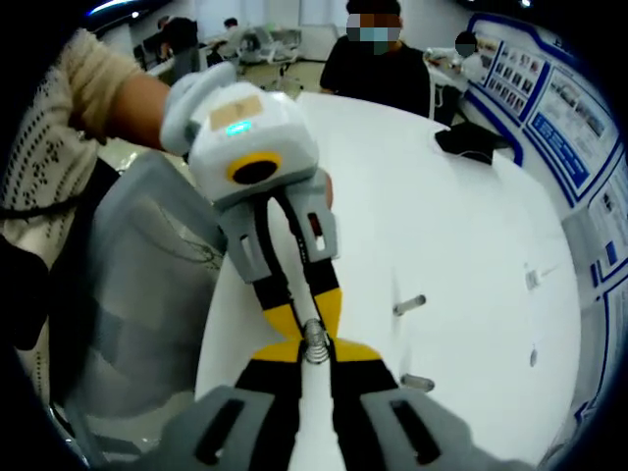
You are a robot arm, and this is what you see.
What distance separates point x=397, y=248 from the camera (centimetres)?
27.9 centimetres
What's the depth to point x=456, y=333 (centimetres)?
22.2 centimetres
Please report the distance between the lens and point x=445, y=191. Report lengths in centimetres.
34.7 centimetres
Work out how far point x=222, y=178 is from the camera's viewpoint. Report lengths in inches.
3.6 inches
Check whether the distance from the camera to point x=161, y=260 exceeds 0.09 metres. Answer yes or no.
yes
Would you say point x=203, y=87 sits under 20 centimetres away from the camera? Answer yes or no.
yes
